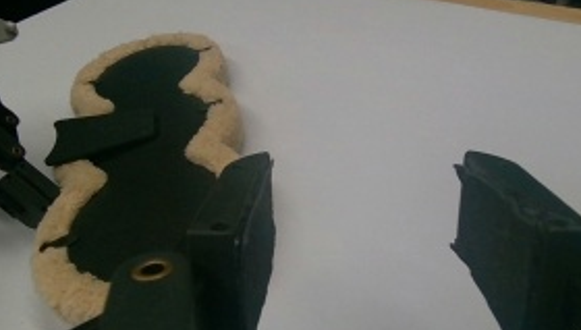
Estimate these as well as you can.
1. How far is point (353, 183) from where the picture was taken (millimeters)?
297 mm.
2. Check if point (324, 206) is closer to camera than point (532, 88).
Yes.
3. Straight-line distance, point (353, 183) to point (324, 206) (millimeters)?
27 mm.
